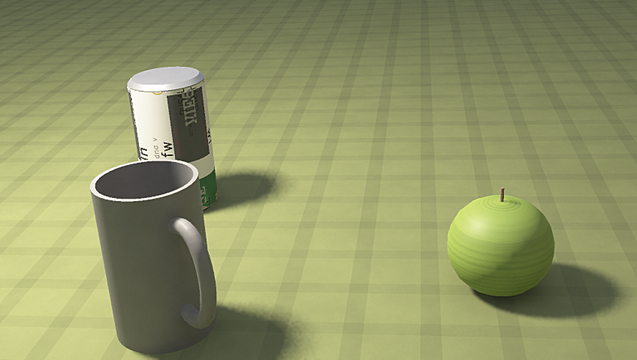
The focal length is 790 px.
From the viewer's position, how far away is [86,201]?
0.75m

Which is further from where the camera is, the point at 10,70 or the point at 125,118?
the point at 10,70

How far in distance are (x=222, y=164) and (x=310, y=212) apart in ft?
0.51

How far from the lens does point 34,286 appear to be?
0.60m

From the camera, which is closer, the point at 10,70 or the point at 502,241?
the point at 502,241

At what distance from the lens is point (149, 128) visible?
669 millimetres

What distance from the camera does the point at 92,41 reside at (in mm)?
1385

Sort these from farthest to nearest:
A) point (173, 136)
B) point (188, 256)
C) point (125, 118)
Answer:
point (125, 118)
point (173, 136)
point (188, 256)

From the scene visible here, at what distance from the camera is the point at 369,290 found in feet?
1.88

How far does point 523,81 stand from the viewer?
1.03 meters

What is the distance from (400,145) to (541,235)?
325 mm

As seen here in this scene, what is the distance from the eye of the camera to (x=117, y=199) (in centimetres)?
47.4

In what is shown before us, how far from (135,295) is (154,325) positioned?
24 millimetres

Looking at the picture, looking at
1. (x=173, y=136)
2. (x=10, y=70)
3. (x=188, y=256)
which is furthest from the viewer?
(x=10, y=70)

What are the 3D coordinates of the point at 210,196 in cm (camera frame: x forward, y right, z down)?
(71.1, -9.7, 1.4)

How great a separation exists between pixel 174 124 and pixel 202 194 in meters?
0.07

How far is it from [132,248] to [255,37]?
35.85 inches

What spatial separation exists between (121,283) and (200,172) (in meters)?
0.21

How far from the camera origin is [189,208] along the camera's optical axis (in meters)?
0.49

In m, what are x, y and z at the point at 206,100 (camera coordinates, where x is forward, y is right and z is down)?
(0.689, -0.098, -0.069)

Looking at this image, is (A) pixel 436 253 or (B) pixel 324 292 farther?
(A) pixel 436 253

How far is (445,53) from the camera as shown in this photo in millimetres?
1178

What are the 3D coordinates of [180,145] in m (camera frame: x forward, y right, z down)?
(0.675, -0.117, -0.030)
